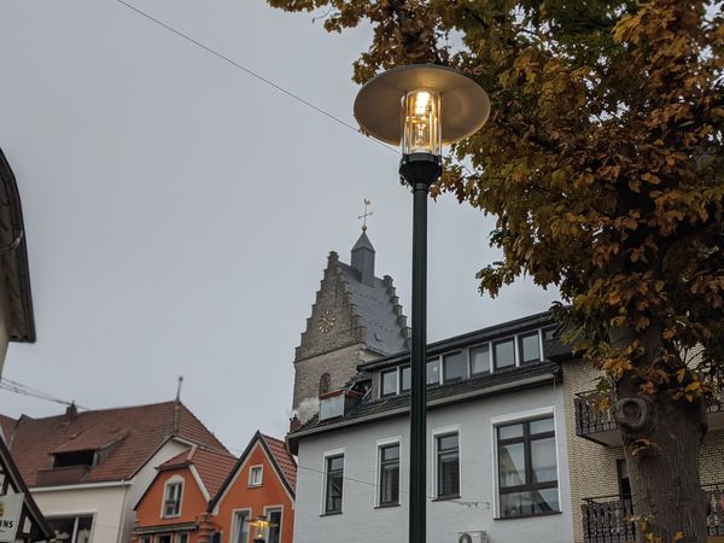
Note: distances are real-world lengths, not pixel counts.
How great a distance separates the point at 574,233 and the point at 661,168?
968 mm

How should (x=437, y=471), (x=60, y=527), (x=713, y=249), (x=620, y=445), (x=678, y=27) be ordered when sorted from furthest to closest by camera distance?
(x=60, y=527) > (x=437, y=471) > (x=620, y=445) > (x=713, y=249) > (x=678, y=27)

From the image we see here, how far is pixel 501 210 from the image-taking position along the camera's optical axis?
8.01 m

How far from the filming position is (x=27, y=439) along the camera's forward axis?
145ft

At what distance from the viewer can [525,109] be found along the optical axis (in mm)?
7777

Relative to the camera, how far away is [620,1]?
25.3ft

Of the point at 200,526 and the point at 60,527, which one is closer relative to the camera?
the point at 200,526

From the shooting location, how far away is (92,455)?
39.2 meters

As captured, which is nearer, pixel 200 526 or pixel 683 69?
pixel 683 69

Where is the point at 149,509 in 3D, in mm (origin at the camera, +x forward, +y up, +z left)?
(33562, -9929, 8874)

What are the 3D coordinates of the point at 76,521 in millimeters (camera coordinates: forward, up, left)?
(36219, -11258, 12831)

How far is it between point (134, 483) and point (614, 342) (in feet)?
105

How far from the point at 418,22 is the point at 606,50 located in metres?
1.82

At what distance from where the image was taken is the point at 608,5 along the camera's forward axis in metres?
7.76

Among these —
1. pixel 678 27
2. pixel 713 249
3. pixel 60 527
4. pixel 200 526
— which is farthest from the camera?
pixel 60 527

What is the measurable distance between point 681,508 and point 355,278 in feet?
204

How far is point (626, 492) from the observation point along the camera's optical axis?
17.8 m

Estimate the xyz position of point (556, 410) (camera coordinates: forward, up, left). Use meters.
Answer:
(19.50, -3.37, -4.72)

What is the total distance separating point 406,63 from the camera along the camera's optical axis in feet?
25.2

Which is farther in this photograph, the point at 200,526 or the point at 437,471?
the point at 200,526

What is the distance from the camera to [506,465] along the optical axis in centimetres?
2033

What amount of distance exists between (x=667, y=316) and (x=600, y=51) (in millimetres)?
2619

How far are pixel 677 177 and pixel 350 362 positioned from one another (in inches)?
2182
